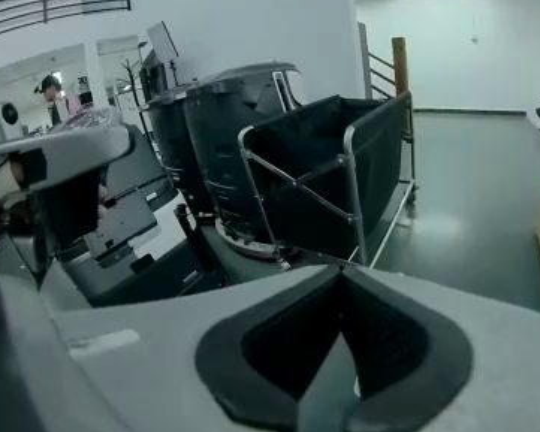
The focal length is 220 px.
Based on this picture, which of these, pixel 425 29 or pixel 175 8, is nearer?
pixel 175 8

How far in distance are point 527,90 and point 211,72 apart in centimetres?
441.0

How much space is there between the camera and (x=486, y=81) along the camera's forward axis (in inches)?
77.35

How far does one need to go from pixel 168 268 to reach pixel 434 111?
408.7cm

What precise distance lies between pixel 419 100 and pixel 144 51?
433.4cm

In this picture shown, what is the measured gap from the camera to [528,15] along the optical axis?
91.3 cm

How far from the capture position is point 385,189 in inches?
38.80

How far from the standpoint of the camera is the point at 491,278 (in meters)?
0.759

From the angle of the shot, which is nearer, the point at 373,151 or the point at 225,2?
the point at 373,151

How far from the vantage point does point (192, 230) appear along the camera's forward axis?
1.013 meters

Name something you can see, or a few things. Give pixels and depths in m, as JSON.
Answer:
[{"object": "black wheeled cart", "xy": [311, 171], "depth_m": 0.750}]

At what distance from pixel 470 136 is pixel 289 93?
2.360 m

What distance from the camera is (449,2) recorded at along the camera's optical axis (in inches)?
64.26

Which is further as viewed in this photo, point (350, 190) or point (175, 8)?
point (175, 8)

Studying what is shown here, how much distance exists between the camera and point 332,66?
1222 millimetres

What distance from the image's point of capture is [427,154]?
1801 mm

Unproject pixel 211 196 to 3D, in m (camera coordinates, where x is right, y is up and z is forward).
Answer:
(-0.366, 0.114, 1.475)

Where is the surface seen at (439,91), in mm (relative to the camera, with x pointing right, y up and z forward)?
(2720, 1971, 2614)
